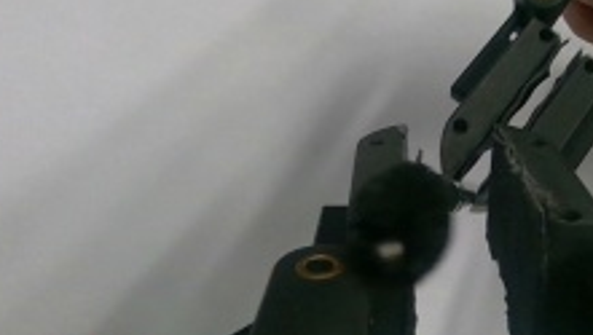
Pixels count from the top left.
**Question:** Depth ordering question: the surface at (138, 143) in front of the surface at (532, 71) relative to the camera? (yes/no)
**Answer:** No.

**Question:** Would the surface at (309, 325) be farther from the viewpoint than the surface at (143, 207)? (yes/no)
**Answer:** No.

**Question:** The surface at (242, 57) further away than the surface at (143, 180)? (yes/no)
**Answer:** Yes.

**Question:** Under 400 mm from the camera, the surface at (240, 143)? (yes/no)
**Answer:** Yes.

